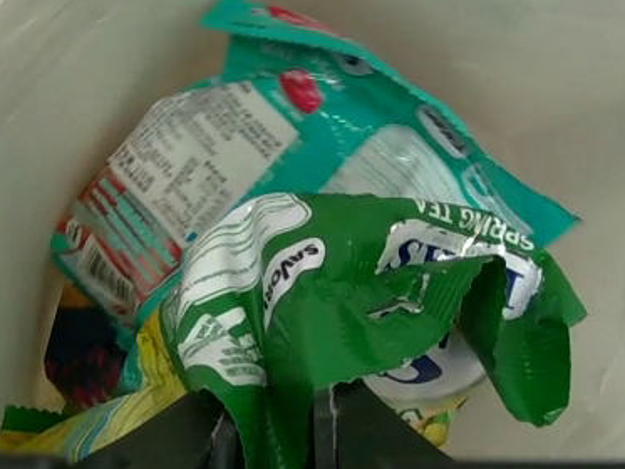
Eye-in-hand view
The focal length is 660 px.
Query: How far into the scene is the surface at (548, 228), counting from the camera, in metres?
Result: 0.227
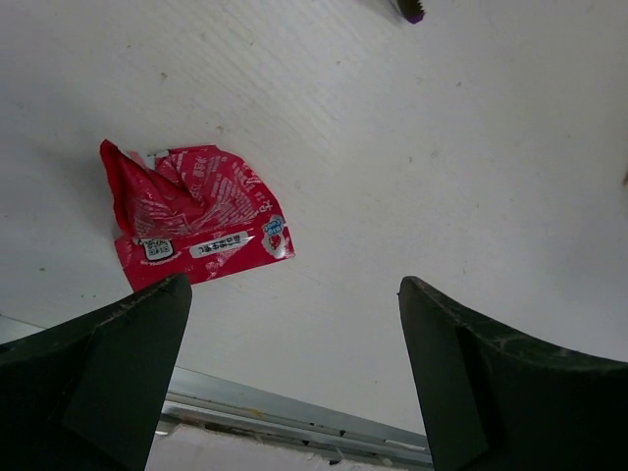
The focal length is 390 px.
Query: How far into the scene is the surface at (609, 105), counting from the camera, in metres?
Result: 0.314
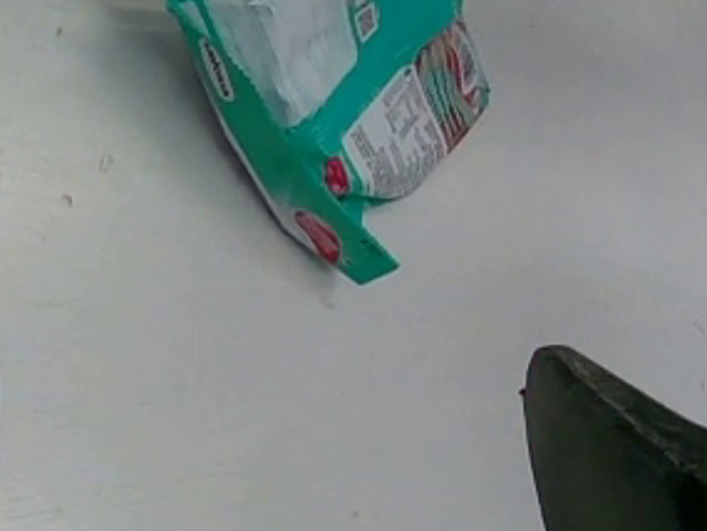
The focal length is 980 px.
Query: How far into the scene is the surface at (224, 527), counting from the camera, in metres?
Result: 0.352
